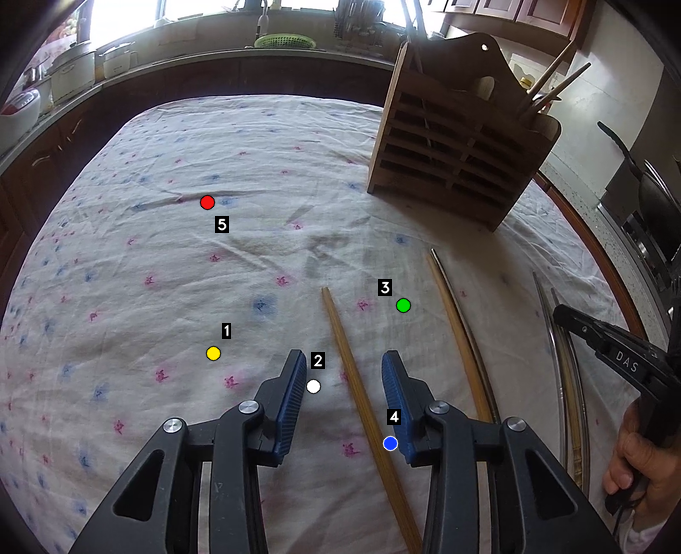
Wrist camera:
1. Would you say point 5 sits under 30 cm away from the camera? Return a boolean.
True
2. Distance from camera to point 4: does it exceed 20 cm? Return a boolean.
False
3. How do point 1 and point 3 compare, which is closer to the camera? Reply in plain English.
Point 1, it seems.
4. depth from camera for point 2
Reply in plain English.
I'd say 12.5 cm.
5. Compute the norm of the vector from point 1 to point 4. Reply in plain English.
Around 10.1 cm, point to point.
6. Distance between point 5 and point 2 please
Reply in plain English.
My estimate is 16.2 cm.
